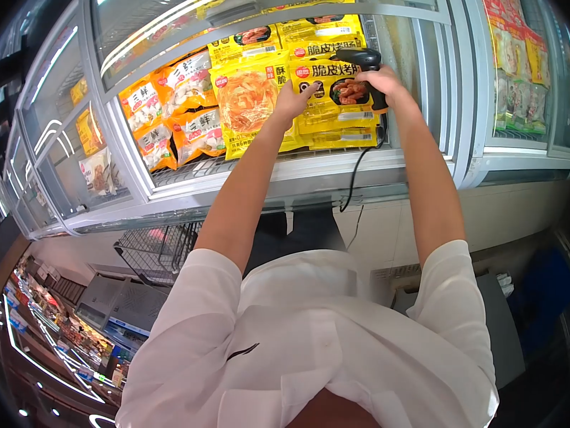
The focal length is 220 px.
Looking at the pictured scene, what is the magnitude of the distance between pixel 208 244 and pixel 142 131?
0.83m

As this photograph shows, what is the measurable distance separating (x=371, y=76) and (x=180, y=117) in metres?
0.69

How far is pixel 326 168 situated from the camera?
382mm

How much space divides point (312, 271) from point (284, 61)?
53.5 cm

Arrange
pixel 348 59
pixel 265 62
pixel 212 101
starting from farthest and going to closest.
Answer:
pixel 212 101 → pixel 265 62 → pixel 348 59

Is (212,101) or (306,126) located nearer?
(306,126)

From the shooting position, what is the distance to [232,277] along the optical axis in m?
0.24

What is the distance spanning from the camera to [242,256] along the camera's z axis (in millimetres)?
283

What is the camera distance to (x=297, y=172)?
39.4 centimetres

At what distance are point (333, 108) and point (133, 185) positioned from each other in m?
0.51

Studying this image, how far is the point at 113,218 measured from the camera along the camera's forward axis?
2.080 feet

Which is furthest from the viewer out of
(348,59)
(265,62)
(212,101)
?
(212,101)

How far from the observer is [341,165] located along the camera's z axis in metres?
0.38

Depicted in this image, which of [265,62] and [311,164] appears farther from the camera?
[265,62]

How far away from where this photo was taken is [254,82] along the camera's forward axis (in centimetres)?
50.6

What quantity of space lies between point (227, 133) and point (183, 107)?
0.986 ft

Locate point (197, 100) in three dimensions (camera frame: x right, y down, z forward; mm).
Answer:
(-327, -423, 690)

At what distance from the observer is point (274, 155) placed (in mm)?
356

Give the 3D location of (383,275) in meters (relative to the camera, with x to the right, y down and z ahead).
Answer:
(0.946, 0.595, 1.883)

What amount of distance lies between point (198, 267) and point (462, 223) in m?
0.35

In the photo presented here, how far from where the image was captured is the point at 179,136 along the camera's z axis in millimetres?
744

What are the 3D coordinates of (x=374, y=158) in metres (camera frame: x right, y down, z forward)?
(0.165, -0.101, 0.371)
